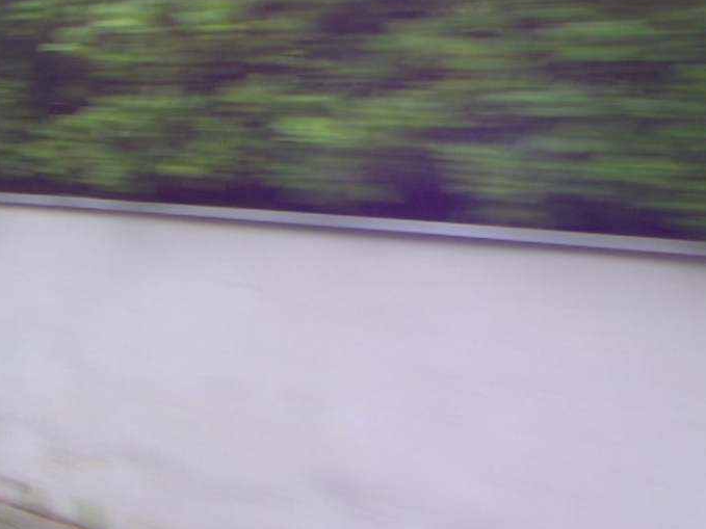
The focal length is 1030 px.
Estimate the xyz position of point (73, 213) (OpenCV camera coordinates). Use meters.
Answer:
(-1.51, -0.26, 5.84)

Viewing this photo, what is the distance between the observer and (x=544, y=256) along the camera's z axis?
13.2ft

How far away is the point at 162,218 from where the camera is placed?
5395 mm

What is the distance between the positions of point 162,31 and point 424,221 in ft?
4.90

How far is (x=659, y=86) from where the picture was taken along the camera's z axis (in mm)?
3657

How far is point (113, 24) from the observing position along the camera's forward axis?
16.1ft

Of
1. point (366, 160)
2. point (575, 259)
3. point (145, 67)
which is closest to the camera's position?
point (575, 259)

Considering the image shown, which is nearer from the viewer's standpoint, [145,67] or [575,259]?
[575,259]

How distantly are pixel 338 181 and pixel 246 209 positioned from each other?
3.91 ft

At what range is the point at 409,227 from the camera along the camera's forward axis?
476cm

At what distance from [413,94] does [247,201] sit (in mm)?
1608

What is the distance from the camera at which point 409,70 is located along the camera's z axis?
4435mm

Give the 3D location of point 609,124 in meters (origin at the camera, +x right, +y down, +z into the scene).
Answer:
(0.96, -0.50, 3.77)

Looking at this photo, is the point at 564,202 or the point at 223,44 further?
the point at 223,44

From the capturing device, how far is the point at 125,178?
17.9ft

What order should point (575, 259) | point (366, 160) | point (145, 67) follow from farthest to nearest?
point (145, 67) > point (366, 160) > point (575, 259)

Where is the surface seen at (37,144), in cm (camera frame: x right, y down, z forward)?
(-179, -65, 618)

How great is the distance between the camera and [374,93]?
15.6ft

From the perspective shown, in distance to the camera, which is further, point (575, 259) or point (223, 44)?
point (223, 44)

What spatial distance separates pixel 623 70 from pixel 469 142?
806mm

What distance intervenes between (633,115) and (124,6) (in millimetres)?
2624

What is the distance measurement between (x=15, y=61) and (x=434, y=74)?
8.72 feet

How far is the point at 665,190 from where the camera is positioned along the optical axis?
3.67 meters
